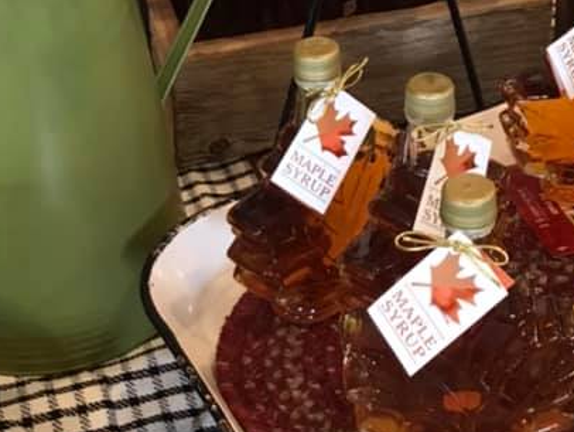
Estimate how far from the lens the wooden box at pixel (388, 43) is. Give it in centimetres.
140.2 centimetres.
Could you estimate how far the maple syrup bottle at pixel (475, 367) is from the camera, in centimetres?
109.6 centimetres.
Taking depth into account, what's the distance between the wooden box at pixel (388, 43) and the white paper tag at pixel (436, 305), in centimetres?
36.4 centimetres.
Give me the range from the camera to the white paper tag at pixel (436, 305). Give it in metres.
1.057 metres.
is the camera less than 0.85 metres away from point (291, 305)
Nope.
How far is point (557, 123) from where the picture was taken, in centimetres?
127.5 centimetres.
